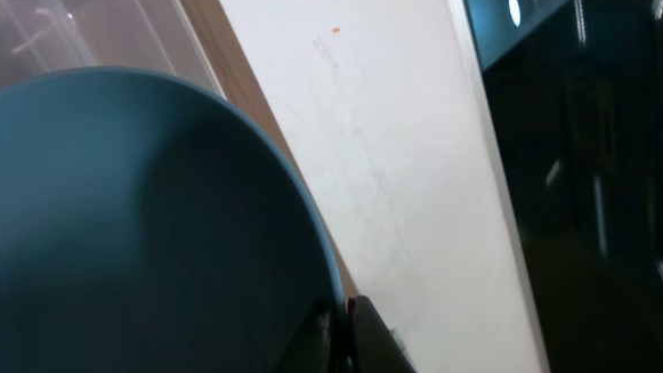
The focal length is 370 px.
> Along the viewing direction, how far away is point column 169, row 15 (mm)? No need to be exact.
317
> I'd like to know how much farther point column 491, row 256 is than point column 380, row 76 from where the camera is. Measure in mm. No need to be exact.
146
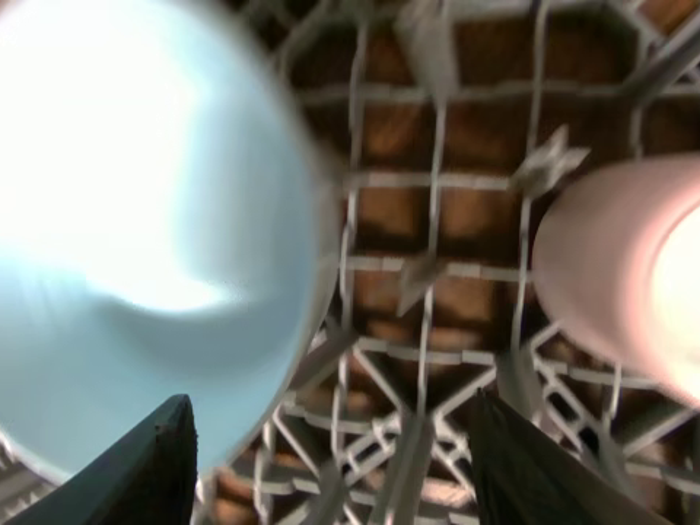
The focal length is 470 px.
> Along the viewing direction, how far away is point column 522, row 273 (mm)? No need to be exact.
193
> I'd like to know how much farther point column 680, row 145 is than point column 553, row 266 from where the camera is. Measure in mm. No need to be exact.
29
